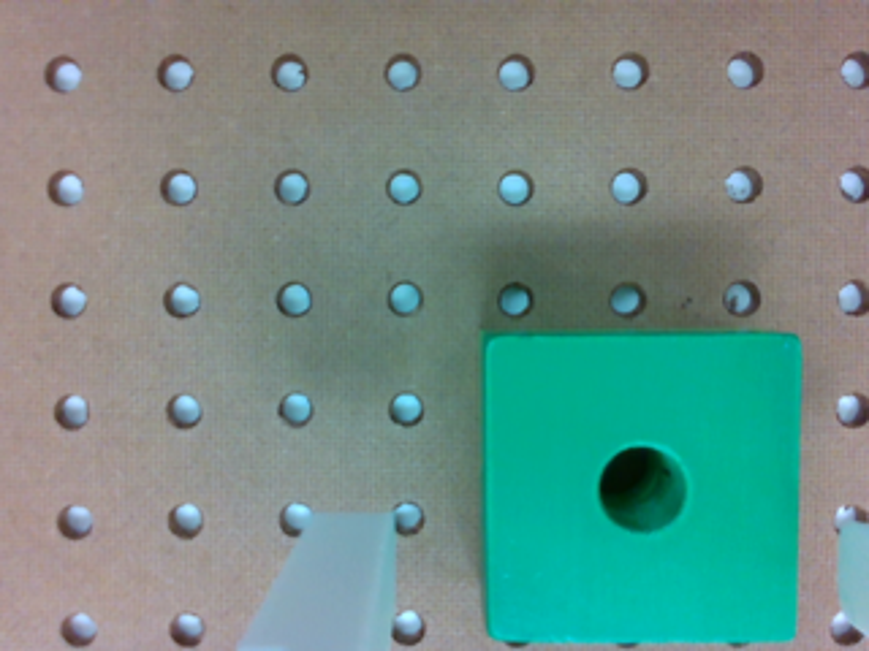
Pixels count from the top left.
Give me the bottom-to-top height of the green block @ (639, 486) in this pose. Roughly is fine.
3cm
